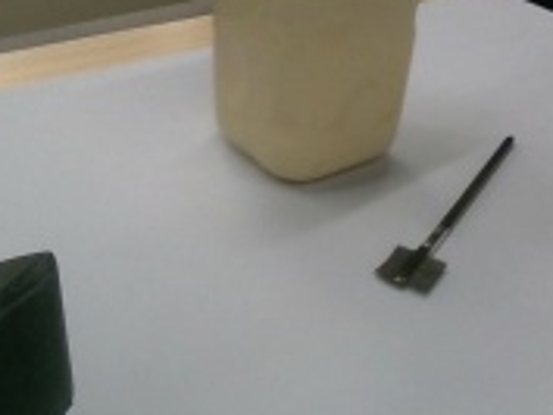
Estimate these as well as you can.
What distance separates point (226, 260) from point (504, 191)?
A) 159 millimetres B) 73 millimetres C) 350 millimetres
A) 159 millimetres
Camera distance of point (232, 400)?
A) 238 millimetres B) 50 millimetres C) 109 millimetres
A) 238 millimetres
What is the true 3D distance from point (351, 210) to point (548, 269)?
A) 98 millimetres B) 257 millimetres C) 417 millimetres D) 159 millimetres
A) 98 millimetres
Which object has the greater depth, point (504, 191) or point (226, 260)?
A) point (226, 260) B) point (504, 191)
B) point (504, 191)
